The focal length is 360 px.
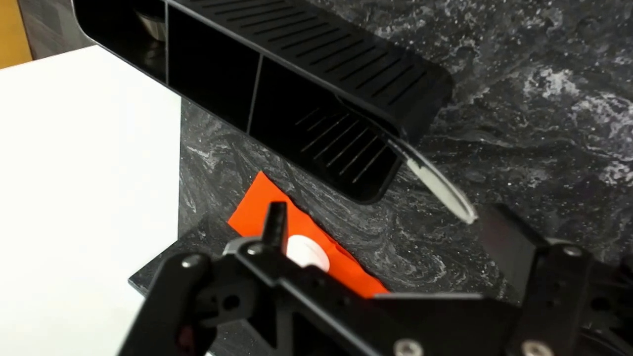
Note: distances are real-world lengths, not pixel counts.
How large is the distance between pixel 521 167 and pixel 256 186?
290 mm

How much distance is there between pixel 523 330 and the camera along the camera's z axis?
7.4 centimetres

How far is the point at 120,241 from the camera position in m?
0.625

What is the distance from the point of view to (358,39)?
0.255 metres

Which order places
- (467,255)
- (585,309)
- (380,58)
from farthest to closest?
(467,255) > (380,58) > (585,309)

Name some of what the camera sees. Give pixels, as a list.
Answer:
- silvery handle (441,190)

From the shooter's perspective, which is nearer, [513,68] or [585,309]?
[585,309]

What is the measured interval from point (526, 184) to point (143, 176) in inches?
21.68

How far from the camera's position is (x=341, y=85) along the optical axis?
0.193 metres

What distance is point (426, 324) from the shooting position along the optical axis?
0.281ft

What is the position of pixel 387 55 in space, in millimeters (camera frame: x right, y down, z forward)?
(47, -84, 247)

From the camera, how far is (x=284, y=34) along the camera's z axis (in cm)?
22.6

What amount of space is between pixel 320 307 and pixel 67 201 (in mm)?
714

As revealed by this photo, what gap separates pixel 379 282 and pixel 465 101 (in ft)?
0.771

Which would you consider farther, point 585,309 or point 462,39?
point 462,39

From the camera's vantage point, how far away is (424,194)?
325 millimetres

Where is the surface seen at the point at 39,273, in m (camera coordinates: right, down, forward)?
(-0.425, 0.145, 0.553)

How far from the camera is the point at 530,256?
126 mm
